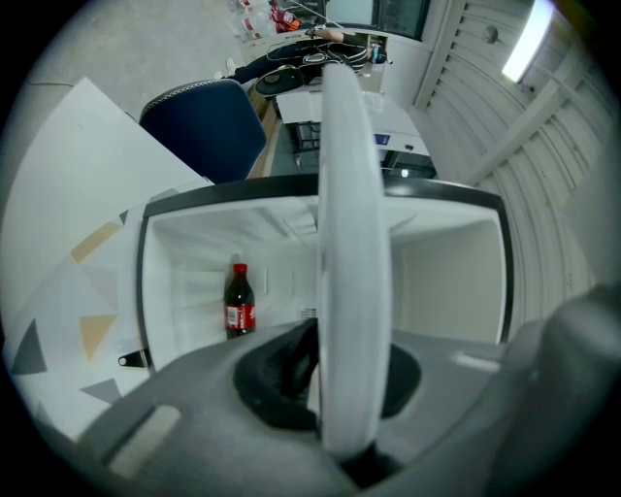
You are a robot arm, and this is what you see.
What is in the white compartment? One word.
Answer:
Bottle
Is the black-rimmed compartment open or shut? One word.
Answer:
Open
Can you tell how far the cola bottle at (240,302) is from the camera, in mm?
Answer:
286 mm from the camera.
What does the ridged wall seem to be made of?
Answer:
It seems to be made of white-painted metal panels.
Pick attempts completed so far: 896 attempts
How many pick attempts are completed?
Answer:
896 attempts have been completed.
